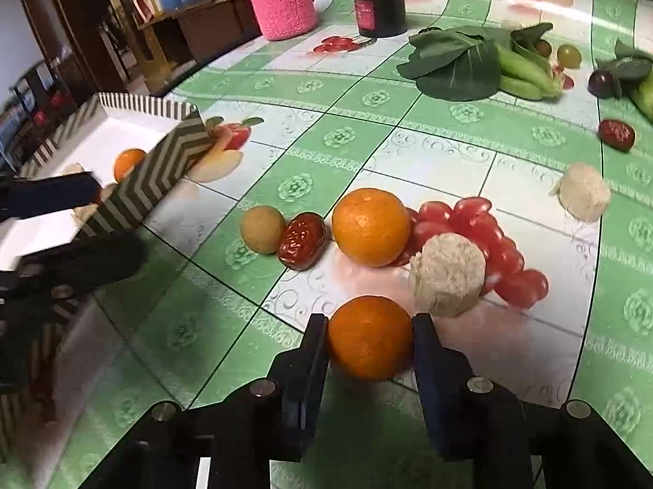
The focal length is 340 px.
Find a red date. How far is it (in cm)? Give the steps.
Pixel: (303, 242)
Endpoints: (292, 269), (314, 213)
Size in pixels = √((314 - 292)² + (269 - 213)²) = 60 px
Actual size ≈ 2.8 cm
Distance = focal length · actual size / size in pixels = 340 · 2.8 / 60 = 15.9 cm
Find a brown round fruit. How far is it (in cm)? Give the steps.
Pixel: (263, 224)
Endpoints: (252, 250), (270, 206)
Size in pixels = √((270 - 252)² + (250 - 206)²) = 48 px
Actual size ≈ 2.3 cm
Distance = focal length · actual size / size in pixels = 340 · 2.3 / 48 = 16.3 cm
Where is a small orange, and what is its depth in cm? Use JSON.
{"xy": [124, 163], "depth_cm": 19.9}
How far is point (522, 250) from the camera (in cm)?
14.3
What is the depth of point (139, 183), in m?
0.182
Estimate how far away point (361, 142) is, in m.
0.206
